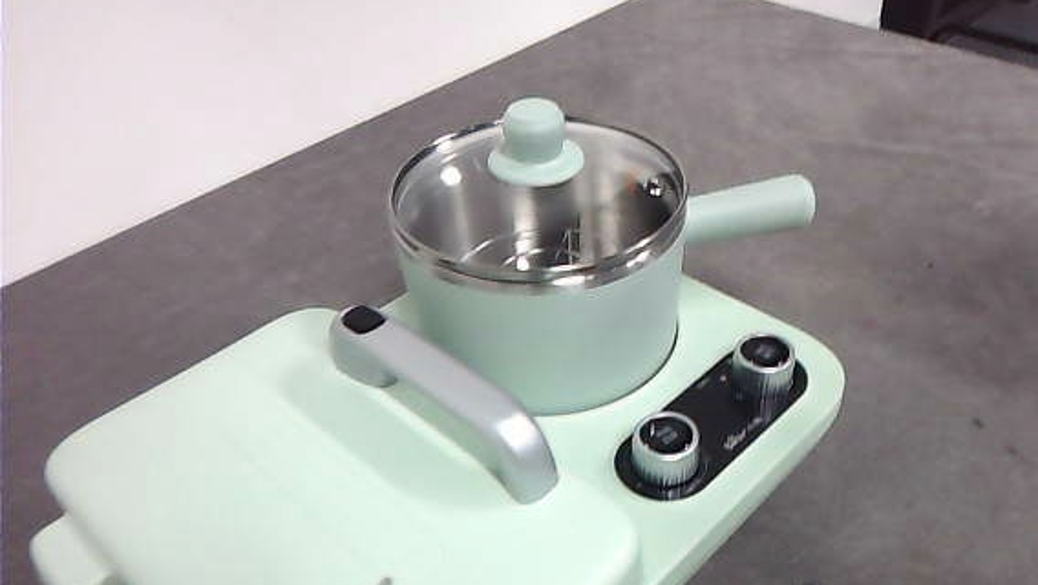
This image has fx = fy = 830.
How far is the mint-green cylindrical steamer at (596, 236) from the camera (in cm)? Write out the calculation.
Real size ≈ 15.6 cm
Opposite edges: (487, 125), (675, 317)
Size in pixels = √((675 - 487)² + (317 - 125)²) = 269 px
Distance from the camera = focal length × real size / size in pixels = 830 × 15.6 / 269 = 48.1 cm
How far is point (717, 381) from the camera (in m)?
0.456
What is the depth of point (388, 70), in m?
0.813
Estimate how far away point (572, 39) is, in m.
0.941
